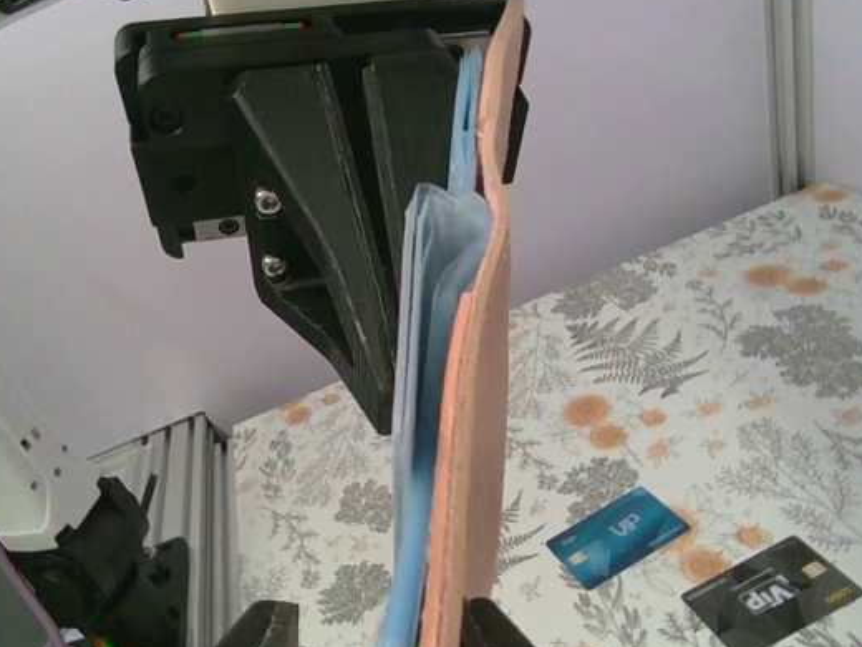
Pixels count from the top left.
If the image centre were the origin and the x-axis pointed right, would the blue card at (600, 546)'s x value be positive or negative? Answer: positive
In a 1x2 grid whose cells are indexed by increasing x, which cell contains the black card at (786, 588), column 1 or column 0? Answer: column 1
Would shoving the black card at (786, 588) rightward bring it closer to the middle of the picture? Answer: no
